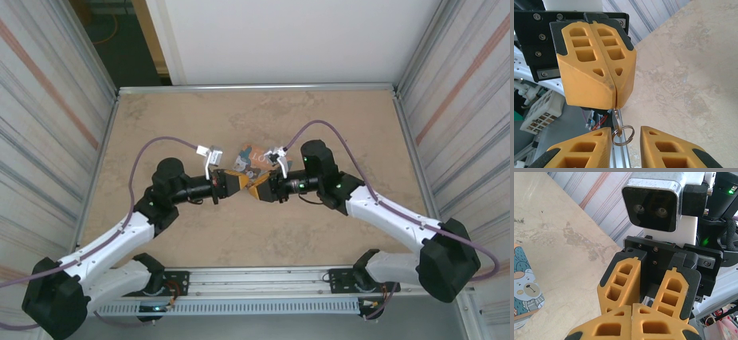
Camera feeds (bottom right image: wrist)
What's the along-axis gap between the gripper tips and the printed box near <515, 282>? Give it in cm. 12.3 centimeters
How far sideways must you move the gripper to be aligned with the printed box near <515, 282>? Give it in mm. 171 millimeters left
